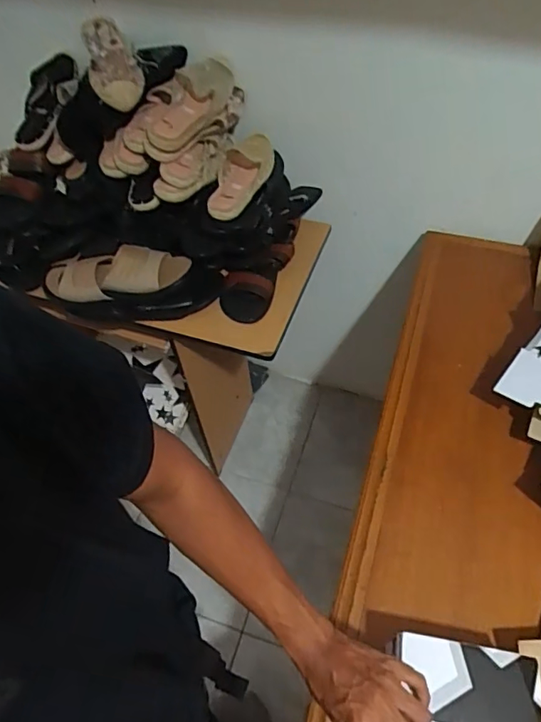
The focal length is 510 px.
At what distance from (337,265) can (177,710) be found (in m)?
1.065

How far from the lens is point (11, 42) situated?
2.953 ft

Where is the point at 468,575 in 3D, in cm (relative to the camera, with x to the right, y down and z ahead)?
(26.9, 29.2, 69.8)

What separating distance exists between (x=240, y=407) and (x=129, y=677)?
1206 millimetres

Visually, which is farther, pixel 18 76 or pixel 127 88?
pixel 18 76

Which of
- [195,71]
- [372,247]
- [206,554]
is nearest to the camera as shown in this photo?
[206,554]

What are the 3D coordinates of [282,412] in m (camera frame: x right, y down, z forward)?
(0.039, 0.171, 1.702)

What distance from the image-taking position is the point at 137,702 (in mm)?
382

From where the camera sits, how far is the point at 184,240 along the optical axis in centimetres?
95.3

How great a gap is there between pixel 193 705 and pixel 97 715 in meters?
0.128

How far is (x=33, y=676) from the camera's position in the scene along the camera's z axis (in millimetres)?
354

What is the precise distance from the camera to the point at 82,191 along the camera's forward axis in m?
0.987

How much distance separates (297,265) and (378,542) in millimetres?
605

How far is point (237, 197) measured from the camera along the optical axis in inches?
35.33

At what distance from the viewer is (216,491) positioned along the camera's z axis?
0.454 metres

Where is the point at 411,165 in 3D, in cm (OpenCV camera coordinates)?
(27.8, -38.6, 101.4)

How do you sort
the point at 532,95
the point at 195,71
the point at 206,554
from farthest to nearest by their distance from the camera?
the point at 195,71
the point at 532,95
the point at 206,554

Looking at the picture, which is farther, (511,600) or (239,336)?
(239,336)

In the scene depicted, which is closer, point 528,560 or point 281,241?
point 528,560

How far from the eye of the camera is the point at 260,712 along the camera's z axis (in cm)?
124.9

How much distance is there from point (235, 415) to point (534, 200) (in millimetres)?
959

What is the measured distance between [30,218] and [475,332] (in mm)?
878

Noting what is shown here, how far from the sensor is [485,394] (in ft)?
2.801
